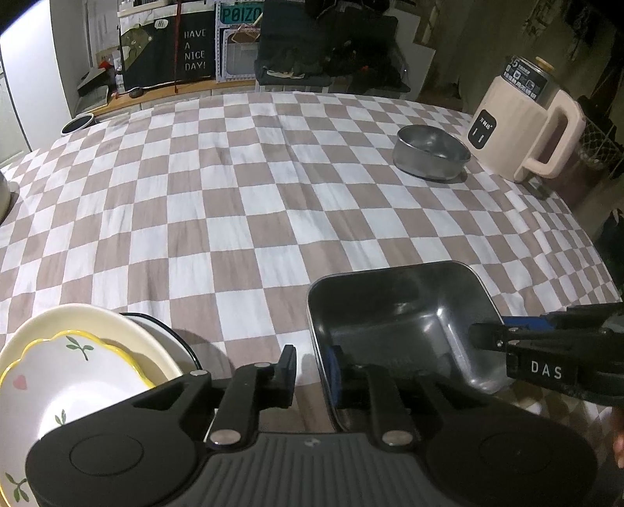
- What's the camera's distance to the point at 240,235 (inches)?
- Roughly 10.2 in.
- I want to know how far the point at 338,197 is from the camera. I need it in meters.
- 0.307 m.
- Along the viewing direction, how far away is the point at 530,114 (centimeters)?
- 32.2 cm from the camera.
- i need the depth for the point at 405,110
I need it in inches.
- About 19.4 in.
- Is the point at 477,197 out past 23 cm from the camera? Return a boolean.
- true
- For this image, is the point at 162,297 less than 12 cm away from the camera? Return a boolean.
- false
